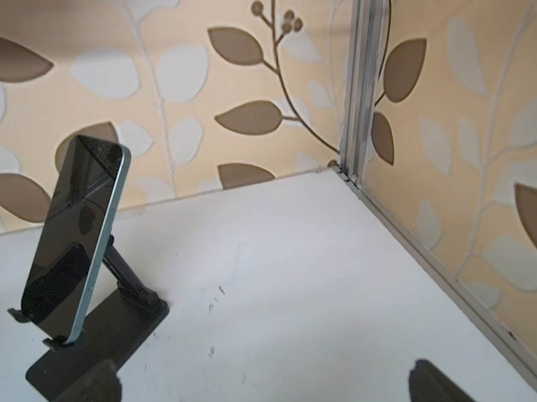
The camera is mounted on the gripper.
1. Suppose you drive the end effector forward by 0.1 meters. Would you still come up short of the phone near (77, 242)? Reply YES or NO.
YES
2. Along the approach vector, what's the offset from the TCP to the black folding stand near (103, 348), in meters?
0.135
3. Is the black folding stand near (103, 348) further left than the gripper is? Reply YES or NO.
YES
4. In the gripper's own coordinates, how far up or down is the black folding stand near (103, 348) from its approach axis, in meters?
0.152 down
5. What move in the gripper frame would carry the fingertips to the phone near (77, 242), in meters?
0.144 left; 0.044 down; 0.138 forward
